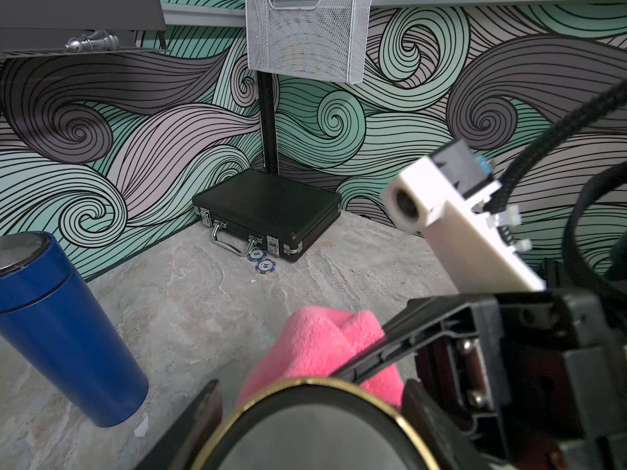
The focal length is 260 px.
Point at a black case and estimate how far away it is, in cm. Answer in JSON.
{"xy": [281, 211], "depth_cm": 56.9}
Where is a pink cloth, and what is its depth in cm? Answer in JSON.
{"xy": [326, 335], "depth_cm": 13.5}
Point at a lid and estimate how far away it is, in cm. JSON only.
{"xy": [12, 255], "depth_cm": 20.3}
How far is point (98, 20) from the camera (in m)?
0.316
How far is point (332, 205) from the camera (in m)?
0.603
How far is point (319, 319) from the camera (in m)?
0.142
